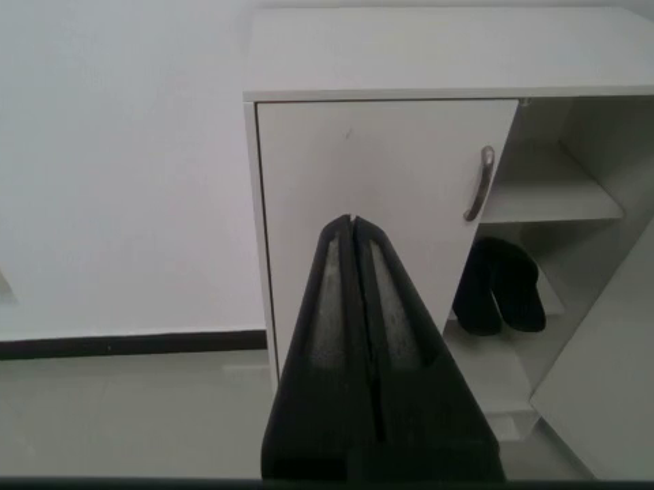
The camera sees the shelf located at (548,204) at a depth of 601 mm.
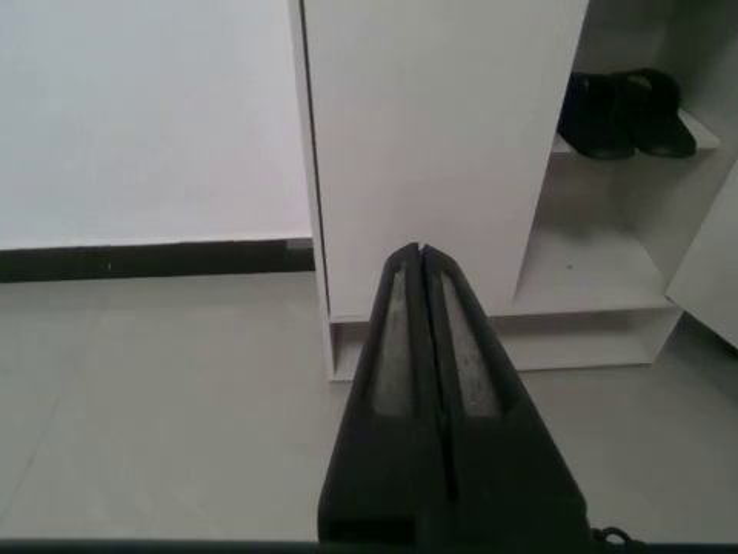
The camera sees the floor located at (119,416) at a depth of 719 mm.
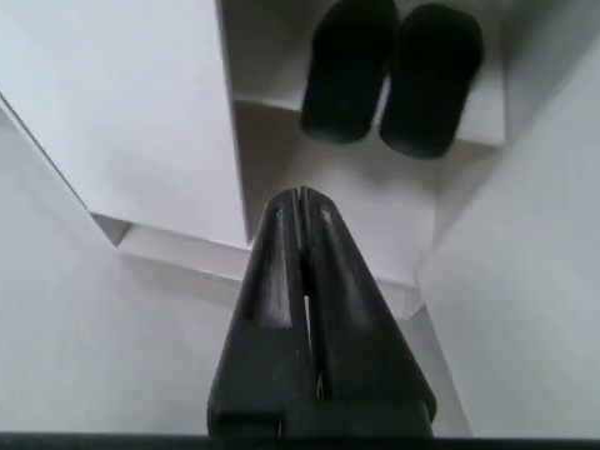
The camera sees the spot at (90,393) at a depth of 636 mm.
